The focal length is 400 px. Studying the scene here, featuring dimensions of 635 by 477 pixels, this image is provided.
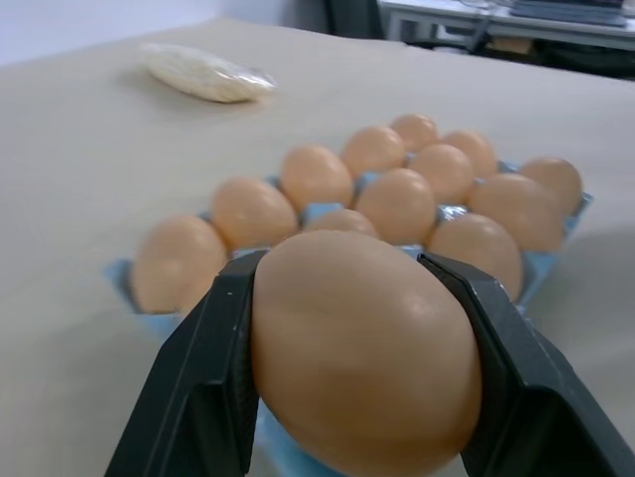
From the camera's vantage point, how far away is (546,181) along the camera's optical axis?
21.9 centimetres

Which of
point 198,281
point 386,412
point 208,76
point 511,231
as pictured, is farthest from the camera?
point 208,76

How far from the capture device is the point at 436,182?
0.21 meters

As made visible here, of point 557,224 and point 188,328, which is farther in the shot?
point 557,224

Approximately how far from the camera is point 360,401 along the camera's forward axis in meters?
0.06

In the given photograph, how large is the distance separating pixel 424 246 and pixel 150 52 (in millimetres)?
438

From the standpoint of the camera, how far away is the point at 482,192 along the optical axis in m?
0.21

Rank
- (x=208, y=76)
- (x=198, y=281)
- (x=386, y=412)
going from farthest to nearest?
(x=208, y=76) > (x=198, y=281) > (x=386, y=412)

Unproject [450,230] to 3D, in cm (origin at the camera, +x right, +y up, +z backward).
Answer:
(5.9, 0.4, -17.5)

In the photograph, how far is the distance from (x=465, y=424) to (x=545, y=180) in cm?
19.7

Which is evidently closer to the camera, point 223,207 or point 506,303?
point 506,303

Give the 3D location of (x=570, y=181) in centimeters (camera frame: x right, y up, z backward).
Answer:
(14.4, 3.3, -22.1)

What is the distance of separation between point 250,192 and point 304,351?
0.13m

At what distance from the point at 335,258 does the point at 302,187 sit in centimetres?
14.2

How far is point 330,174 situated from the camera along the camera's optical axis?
0.21 metres

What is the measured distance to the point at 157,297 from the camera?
15.9 centimetres

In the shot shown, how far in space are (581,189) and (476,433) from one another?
0.21 metres

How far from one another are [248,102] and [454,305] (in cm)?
41.3

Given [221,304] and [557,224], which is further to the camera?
[557,224]

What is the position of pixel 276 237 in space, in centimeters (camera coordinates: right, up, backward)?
(-1.9, 0.1, -18.2)

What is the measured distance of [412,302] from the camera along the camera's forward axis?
0.07 m

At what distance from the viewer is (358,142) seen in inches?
9.34

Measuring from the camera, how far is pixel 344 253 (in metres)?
0.08
